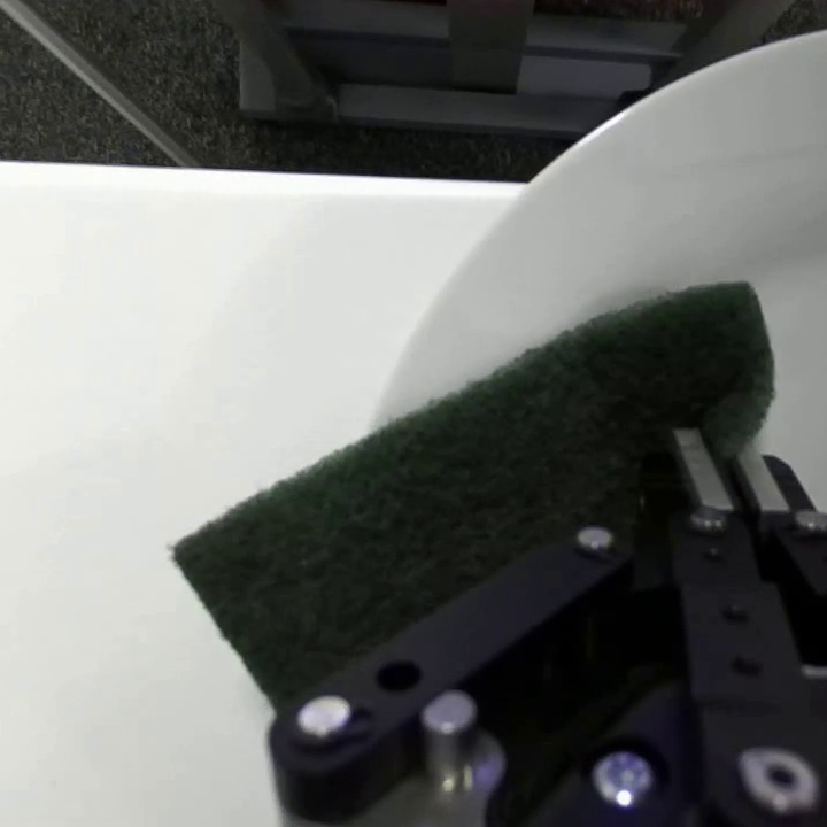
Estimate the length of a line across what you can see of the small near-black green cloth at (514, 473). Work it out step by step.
Real size ≈ 13.1 cm
Edges: (221, 627), (769, 341)
Size in pixels = sqrt((769 - 221)^2 + (627 - 341)^2) = 618 px
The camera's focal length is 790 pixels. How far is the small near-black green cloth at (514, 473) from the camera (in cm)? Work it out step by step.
Depth = focal length * real size / size in pixels = 790 * 13.1 / 618 = 16.7 cm
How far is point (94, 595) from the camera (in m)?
0.173
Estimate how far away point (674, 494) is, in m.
0.152
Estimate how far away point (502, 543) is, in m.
0.169
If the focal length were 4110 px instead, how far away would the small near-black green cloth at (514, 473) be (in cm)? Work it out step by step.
Depth = focal length * real size / size in pixels = 4110 * 13.1 / 618 = 87.1 cm
